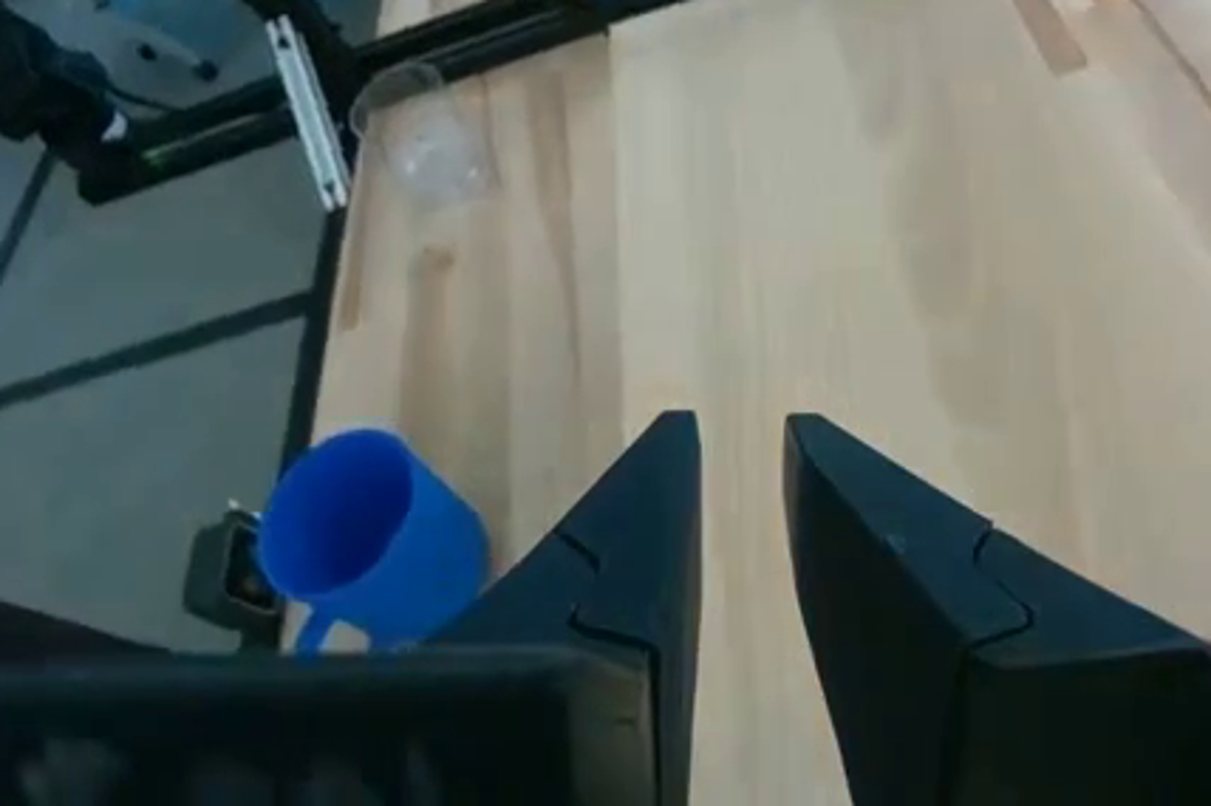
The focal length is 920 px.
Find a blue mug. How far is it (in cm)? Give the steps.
Location: (386, 589)
Edge pixels: (272, 586), (460, 500)
Apparent size = sqrt((460 - 272)^2 + (586 - 500)^2) = 207 px
Real size: about 9.4 cm
Distance from the camera = focal length * real size / apparent size = 920 * 9.4 / 207 = 41.8 cm
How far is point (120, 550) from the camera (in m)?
1.74
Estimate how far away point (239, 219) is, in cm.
223.7
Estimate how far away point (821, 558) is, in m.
0.09
